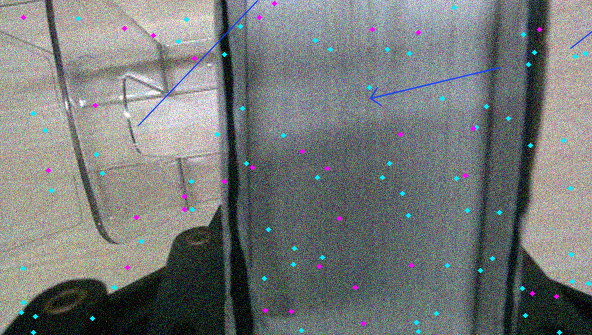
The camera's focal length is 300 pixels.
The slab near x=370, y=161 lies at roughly 6 centimetres from the camera.
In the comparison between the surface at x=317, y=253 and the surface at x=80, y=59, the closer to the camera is the surface at x=317, y=253.
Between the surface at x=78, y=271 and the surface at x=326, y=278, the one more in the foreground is the surface at x=326, y=278.
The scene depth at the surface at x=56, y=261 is 26 centimetres.
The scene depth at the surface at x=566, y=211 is 28 centimetres.
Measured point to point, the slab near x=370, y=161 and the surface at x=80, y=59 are 29 centimetres apart.
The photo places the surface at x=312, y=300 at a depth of 6 centimetres.
